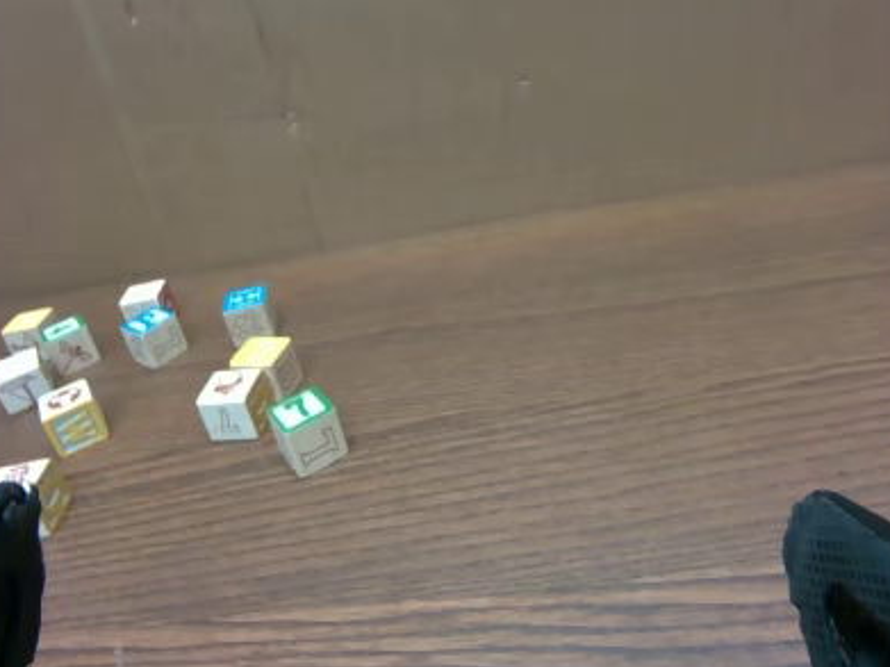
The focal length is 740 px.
forward gap from fingertips along the tool axis to the pale wooden cube at (237, 397)	27.2 centimeters.
left or right from the gripper to the teal-sided cube at (301, 417)	Left.
the pale wooden cube at (237, 397) L-R distance from jaws	Left 11.3 centimeters.
jaw tips to the teal-sided cube at (301, 417) forward along the tool axis	24.2 centimeters.
